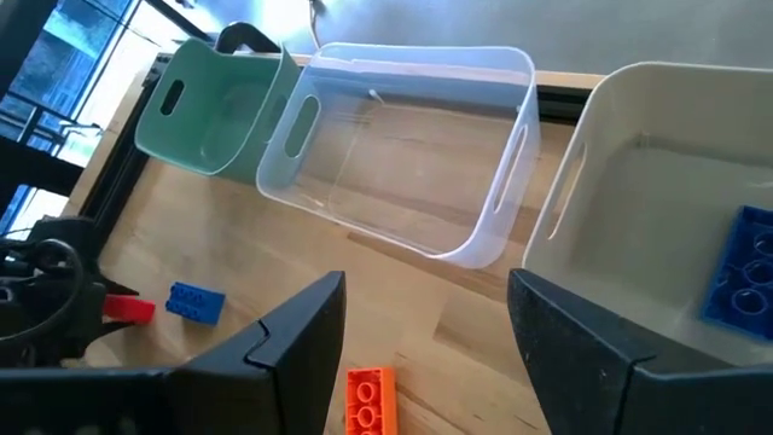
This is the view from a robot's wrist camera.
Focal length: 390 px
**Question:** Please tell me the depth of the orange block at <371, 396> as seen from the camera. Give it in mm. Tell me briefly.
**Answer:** The orange block at <371, 396> lies at roughly 288 mm from the camera.

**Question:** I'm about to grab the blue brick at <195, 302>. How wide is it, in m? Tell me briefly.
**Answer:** The width of the blue brick at <195, 302> is 0.032 m.

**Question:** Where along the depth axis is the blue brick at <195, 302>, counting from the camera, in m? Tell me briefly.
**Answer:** The blue brick at <195, 302> has a depth from the camera of 0.403 m.

